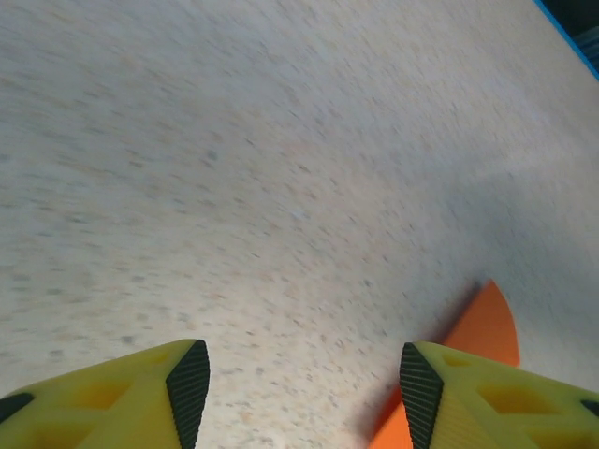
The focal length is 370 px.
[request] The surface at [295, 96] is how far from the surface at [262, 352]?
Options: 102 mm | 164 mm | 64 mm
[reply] 164 mm
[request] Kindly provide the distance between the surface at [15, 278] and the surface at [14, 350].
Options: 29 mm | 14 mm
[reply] 29 mm
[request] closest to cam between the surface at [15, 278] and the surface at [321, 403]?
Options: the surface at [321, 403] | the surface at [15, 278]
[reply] the surface at [15, 278]
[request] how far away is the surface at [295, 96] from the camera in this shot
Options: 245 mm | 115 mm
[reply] 245 mm
